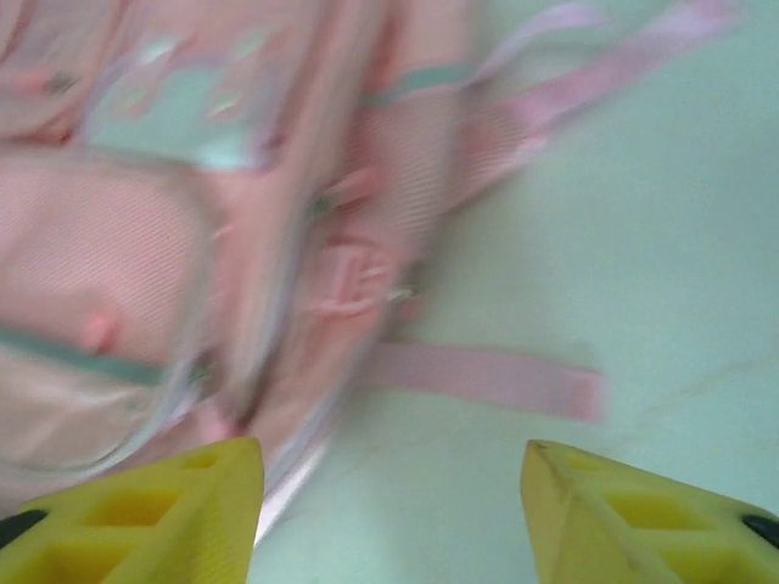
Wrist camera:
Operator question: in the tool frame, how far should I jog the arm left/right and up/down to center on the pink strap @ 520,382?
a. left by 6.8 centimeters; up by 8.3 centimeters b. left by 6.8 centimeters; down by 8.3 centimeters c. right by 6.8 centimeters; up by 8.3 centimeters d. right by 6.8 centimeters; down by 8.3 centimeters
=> d.
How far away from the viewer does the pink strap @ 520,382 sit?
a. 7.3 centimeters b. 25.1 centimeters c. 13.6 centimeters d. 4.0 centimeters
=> b.
